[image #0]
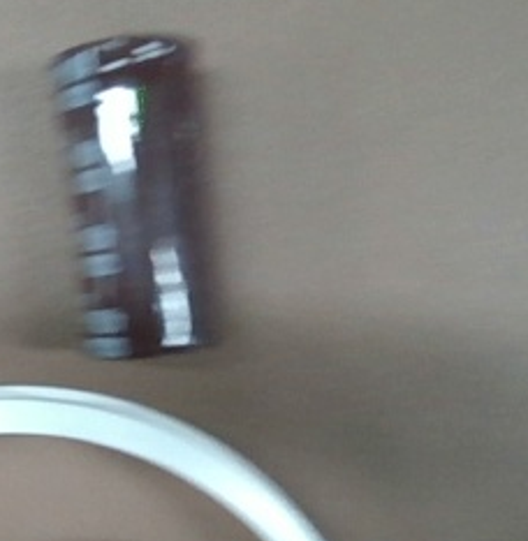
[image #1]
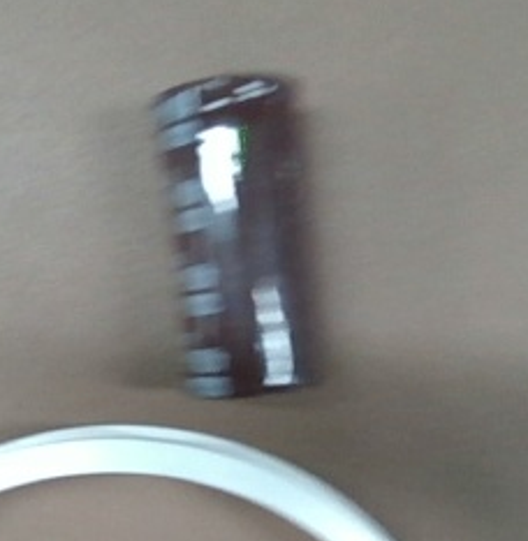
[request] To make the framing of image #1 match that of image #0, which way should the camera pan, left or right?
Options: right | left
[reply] right
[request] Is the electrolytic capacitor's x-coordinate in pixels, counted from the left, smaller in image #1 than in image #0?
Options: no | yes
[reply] no
